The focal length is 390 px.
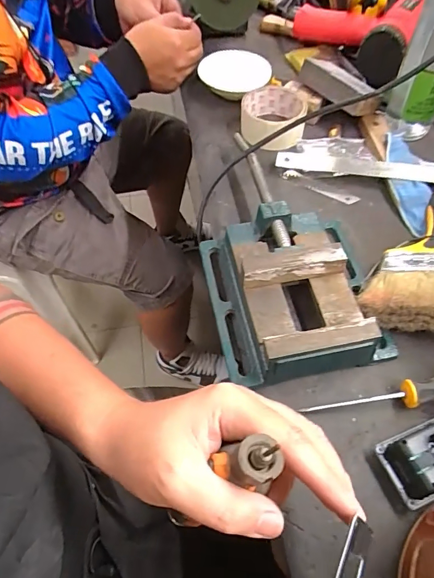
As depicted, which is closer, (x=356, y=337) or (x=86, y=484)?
(x=356, y=337)

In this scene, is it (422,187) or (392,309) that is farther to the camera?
(422,187)

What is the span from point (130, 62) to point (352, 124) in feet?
1.142

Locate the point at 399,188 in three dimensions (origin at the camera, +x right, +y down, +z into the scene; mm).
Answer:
(222, -115, 483)

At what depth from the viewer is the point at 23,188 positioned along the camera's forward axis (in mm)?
739

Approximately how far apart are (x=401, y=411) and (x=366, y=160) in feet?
1.093

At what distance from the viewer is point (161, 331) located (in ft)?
3.230

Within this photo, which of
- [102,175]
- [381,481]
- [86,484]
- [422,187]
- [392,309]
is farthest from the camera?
[102,175]

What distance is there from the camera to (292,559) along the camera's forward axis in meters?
0.266

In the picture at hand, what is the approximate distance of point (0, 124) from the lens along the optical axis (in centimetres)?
56.7

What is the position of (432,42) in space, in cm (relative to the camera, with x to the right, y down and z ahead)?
(25.5, -27.9, 49.3)

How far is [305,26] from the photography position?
0.701 m

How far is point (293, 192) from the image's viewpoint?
0.515 meters

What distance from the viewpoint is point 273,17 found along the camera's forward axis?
0.761 m

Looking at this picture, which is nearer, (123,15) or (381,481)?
(381,481)

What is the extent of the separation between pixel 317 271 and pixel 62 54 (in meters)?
0.637

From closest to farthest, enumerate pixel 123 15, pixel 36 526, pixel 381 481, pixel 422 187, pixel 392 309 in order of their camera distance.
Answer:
1. pixel 36 526
2. pixel 381 481
3. pixel 392 309
4. pixel 422 187
5. pixel 123 15

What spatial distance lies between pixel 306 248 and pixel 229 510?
26.3 cm

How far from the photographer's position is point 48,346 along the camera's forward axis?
0.338m

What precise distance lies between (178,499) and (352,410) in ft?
0.654

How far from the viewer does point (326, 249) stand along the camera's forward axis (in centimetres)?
38.2

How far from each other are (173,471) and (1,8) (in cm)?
69.7

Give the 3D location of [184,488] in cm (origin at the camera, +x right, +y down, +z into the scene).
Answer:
(-1.7, 10.9, 19.5)
